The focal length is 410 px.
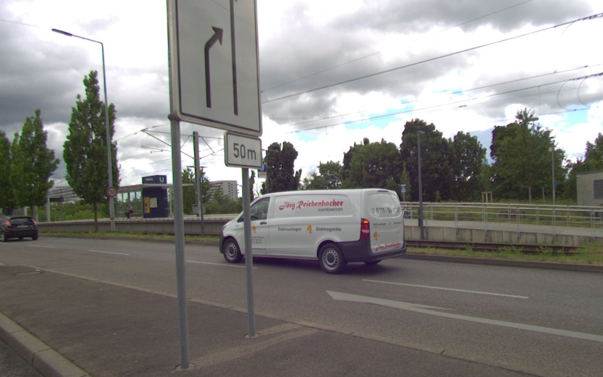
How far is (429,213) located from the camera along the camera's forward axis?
8.95 metres

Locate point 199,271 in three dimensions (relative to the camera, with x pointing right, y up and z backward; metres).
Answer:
(-2.45, -1.96, -9.83)

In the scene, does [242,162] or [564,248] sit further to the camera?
[564,248]

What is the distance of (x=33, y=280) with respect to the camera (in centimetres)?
829

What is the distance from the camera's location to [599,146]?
40.2 m

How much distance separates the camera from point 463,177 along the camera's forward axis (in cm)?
4741

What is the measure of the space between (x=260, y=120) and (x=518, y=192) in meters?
40.6

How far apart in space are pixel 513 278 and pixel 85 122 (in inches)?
1039

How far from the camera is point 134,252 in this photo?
1517 cm

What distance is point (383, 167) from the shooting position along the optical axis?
143ft

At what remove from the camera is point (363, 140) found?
5095 centimetres

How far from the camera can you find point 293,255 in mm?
9639

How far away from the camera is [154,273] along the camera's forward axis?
9874mm

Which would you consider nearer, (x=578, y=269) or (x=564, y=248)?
(x=578, y=269)

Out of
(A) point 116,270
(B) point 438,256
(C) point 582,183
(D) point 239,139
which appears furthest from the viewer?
(C) point 582,183

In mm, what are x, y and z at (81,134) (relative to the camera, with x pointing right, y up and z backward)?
(-13843, 3295, -26341)

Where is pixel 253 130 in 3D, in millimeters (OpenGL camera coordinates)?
(-503, 599, -4374)

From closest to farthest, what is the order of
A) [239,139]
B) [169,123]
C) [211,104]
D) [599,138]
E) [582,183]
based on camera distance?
[169,123] < [211,104] < [239,139] < [582,183] < [599,138]

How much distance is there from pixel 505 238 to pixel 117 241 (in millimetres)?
18071

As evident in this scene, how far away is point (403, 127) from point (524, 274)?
3893 cm

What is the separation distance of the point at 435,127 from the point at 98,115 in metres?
33.9

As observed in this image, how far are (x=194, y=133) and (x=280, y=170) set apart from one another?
3298 centimetres

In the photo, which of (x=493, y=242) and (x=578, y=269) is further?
(x=493, y=242)
